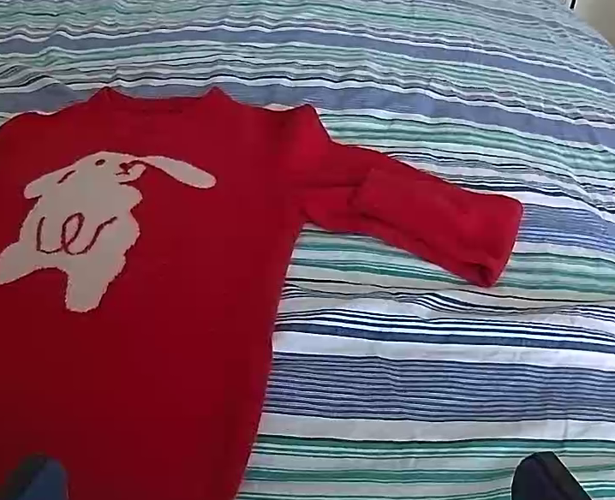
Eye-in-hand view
| closer to viewer the surface at <175, 79> vs the surface at <474, 241> | the surface at <474, 241> |
| distance the surface at <202, 6> to the surface at <333, 151> | 54.1 cm |
| line length the surface at <245, 59> to the surface at <474, 241> | 42.4 cm |
| the surface at <522, 12> depth from viewpoint | 102.8 cm |
| the surface at <396, 69> / the surface at <522, 12> distance | 56.5 cm |
| the surface at <396, 69> depth from viewpoint | 69.6 cm |
